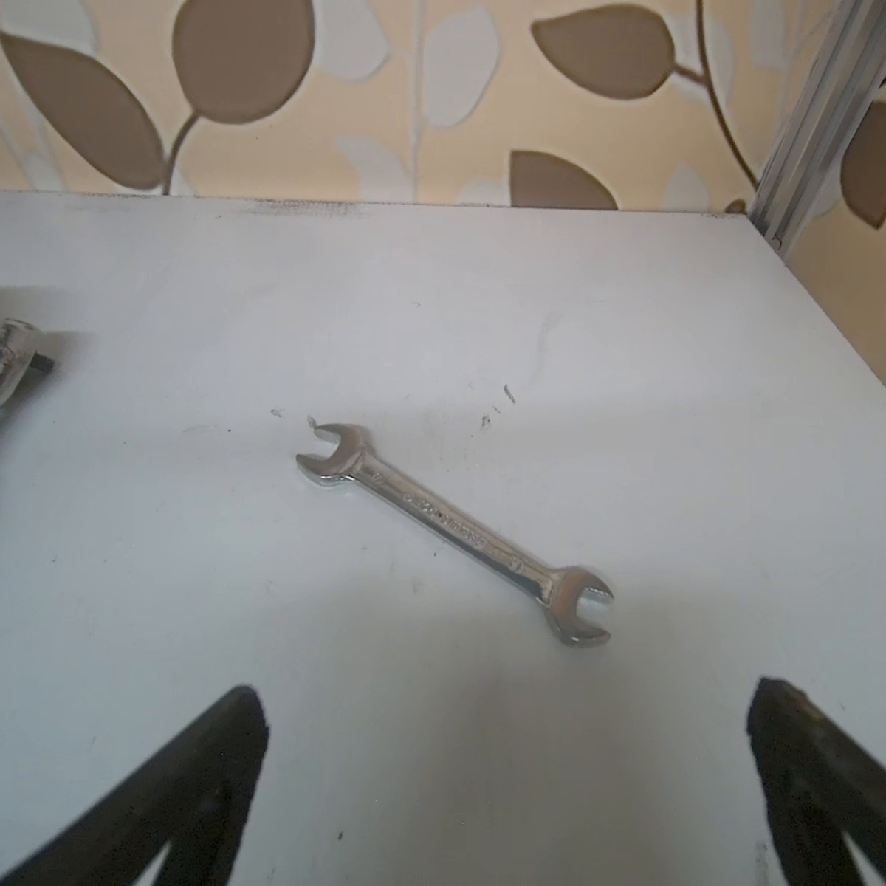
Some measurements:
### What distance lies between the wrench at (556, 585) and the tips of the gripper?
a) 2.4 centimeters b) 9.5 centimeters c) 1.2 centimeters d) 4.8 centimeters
b) 9.5 centimeters

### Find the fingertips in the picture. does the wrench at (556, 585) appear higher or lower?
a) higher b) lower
a) higher

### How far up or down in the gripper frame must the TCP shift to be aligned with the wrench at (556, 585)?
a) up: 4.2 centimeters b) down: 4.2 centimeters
b) down: 4.2 centimeters

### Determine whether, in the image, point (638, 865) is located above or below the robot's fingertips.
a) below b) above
a) below

